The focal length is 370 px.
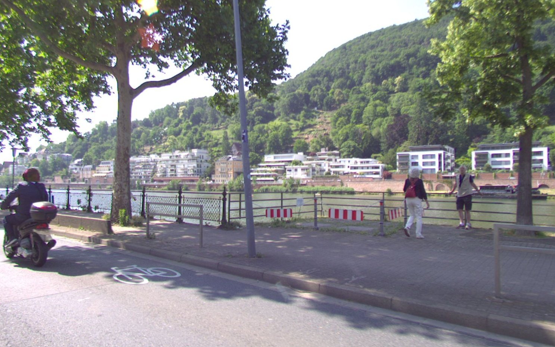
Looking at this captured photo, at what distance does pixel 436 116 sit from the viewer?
35.4 ft

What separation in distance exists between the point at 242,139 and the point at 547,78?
8456 mm

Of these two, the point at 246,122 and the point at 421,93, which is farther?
the point at 421,93

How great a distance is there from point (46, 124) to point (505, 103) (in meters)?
28.4

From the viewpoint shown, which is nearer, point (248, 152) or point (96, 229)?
point (248, 152)

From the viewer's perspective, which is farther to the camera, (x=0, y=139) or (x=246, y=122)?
(x=0, y=139)

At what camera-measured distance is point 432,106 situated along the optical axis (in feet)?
36.3

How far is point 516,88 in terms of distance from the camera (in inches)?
406

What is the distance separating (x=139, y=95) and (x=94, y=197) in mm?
7418

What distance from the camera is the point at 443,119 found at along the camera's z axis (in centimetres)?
1084

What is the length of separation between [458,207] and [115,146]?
11049mm

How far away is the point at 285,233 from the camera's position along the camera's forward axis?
10779mm

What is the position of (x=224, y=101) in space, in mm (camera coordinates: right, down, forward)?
(-2263, -2960, 15752)

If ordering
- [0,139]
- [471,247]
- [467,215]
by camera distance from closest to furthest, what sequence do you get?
[471,247] < [467,215] < [0,139]

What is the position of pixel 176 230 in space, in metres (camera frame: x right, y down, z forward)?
(-3.16, 1.73, 11.50)

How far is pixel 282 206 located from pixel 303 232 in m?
2.85

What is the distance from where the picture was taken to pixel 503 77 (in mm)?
10820

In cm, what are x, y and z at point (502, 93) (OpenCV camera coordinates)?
(577, -200, 1008)

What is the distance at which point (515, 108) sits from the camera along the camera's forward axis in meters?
11.6

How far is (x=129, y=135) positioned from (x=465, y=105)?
34.5ft

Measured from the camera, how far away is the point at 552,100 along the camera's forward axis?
978 centimetres

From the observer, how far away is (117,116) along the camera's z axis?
39.8 feet

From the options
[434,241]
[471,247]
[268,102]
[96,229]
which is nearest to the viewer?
[471,247]
